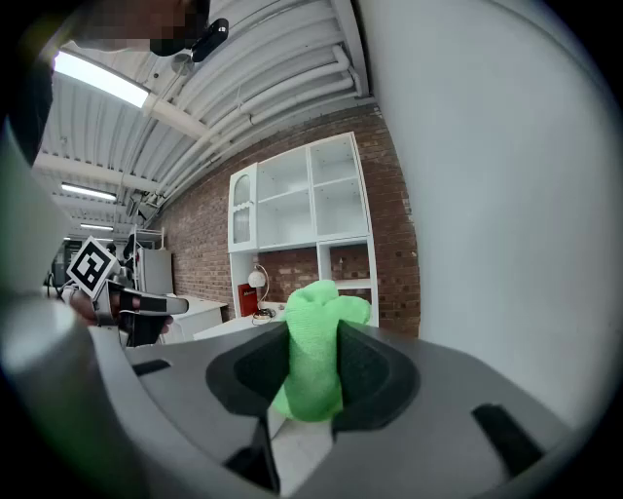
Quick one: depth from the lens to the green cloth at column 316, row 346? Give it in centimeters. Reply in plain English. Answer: The green cloth at column 316, row 346 lies at roughly 9.4 cm from the camera.
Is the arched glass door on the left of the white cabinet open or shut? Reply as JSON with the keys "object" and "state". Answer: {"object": "arched cabinet door", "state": "shut"}
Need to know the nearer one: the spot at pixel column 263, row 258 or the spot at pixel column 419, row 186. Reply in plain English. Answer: Looking at the spot at pixel column 263, row 258 and the spot at pixel column 419, row 186, the camera sits closer to the spot at pixel column 419, row 186.
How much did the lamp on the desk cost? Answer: The photo doesn't show what the lamp cost, so I can't tell.
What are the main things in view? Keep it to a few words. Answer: Gripper, green cloth, white cabinet, lamp, red object, brick wall, ceiling lights, second gripper with a black-and-white marker
